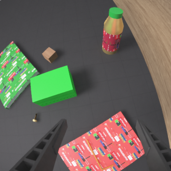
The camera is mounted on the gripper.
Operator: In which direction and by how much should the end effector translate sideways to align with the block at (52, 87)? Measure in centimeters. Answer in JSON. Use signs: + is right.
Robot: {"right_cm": -10.6}
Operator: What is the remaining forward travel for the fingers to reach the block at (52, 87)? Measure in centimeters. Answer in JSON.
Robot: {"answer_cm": 13.0}
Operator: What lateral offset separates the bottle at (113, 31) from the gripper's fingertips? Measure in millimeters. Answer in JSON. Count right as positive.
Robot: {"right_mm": 25}
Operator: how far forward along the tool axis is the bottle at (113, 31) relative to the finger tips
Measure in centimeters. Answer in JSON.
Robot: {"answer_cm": 18.0}
